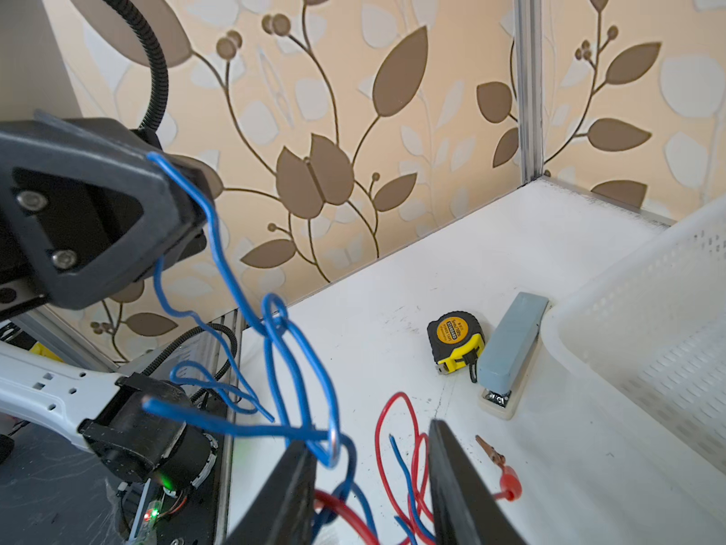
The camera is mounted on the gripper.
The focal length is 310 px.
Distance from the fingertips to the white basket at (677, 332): forty-one centimetres.
